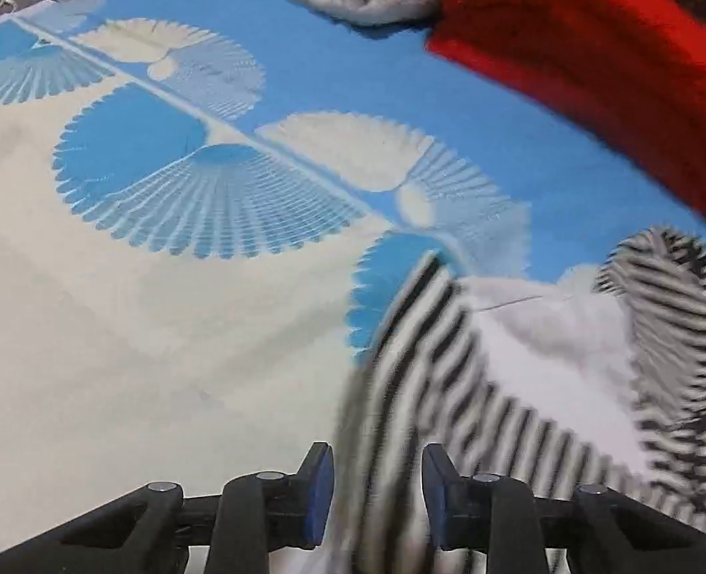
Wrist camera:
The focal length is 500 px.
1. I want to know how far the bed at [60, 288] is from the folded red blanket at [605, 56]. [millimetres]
676 mm
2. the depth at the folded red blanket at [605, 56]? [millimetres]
559 mm
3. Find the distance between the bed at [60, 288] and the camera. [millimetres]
281 mm
